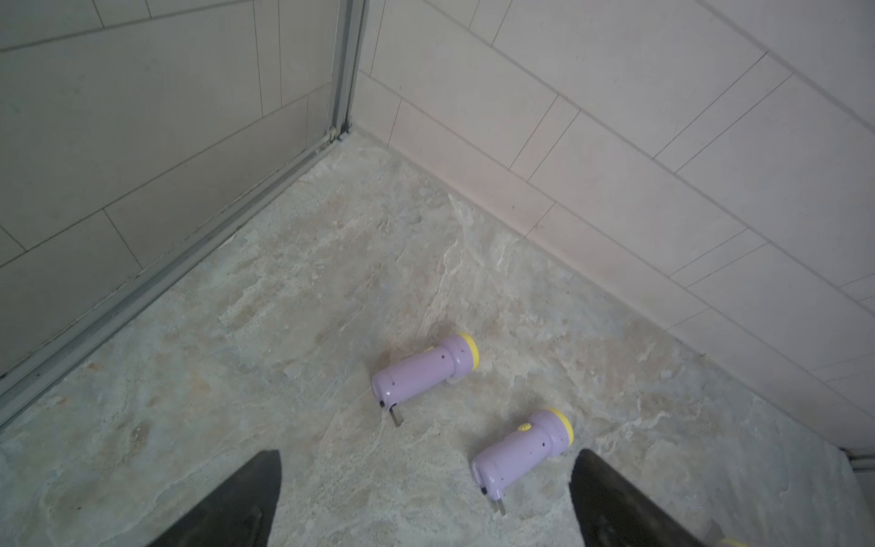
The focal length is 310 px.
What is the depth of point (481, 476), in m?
0.306
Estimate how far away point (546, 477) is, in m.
0.346
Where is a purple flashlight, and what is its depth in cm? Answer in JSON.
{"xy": [451, 359], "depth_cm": 33.6}
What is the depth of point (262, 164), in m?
0.412
